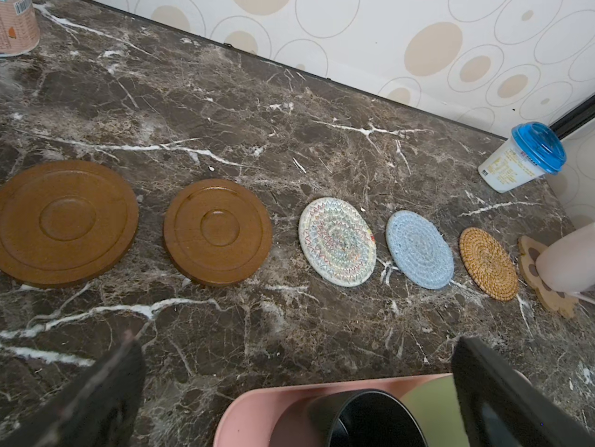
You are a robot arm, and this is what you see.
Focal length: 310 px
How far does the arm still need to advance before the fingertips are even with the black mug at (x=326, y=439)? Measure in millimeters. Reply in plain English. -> Depth-wise, along the approach, the black mug at (x=326, y=439) lies in front of the fingers by 37 mm.
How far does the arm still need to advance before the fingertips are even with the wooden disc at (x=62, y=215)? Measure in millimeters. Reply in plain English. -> Depth-wise, along the approach, the wooden disc at (x=62, y=215) lies in front of the fingers by 165 mm.
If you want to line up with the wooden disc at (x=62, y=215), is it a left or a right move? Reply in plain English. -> To center on the wooden disc at (x=62, y=215), the arm must translate left.
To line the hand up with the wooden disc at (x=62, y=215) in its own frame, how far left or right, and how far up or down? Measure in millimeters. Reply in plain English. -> The alignment correction needed for the wooden disc at (x=62, y=215) in the tool frame is 203 mm left and 59 mm down.
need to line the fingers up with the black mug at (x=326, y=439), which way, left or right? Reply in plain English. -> To line up with the black mug at (x=326, y=439), the gripper must shift right.
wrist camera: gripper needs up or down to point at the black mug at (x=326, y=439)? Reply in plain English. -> In the gripper's camera frame, the direction toward the black mug at (x=326, y=439) is down.
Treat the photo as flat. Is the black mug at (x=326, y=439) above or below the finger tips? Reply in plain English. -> The black mug at (x=326, y=439) appears below the finger tips in the photo.
